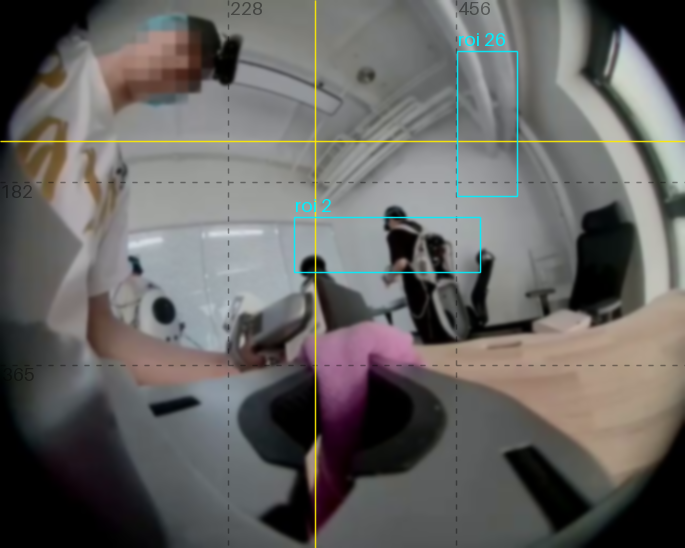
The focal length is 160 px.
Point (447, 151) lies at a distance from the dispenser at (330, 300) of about 8 ft.
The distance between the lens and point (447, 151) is 5 ft.
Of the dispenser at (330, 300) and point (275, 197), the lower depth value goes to the dispenser at (330, 300).
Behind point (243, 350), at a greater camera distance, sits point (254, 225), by 7 ft.
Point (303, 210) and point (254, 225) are 3 ft apart.
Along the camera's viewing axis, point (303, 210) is 9 ft out.
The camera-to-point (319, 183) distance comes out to 10 ft.
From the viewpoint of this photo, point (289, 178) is 9 ft away.
